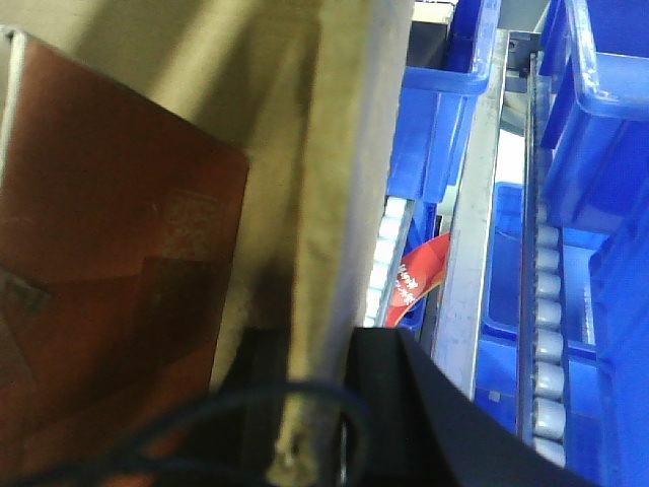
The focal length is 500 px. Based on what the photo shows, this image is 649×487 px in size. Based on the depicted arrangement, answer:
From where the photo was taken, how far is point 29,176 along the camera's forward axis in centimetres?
11.9

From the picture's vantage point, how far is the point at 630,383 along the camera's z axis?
392 mm

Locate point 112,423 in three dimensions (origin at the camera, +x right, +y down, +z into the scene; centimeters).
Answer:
(-7.5, 6.9, 17.7)

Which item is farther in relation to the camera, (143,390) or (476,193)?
(476,193)

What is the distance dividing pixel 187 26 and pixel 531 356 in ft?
1.323

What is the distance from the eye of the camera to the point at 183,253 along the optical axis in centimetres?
19.9

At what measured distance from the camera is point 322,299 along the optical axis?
0.078 m

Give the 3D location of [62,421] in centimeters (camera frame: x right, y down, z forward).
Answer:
(-7.9, 5.9, 15.2)

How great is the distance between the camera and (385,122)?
12.5 centimetres

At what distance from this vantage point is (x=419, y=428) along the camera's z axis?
80 millimetres

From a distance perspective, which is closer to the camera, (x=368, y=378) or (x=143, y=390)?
(x=368, y=378)

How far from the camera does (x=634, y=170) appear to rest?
472 mm

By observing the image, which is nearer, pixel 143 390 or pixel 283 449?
pixel 283 449

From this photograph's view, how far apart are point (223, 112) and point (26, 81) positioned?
0.542 ft

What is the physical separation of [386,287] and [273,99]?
1.007ft

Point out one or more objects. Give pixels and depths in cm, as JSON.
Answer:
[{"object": "red-brown panel", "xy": [102, 254], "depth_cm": 15.4}, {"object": "cardboard box wall", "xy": [345, 152], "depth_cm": 7.3}]

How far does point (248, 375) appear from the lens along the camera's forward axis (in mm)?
94

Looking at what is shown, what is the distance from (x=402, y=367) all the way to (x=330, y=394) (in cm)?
1.8
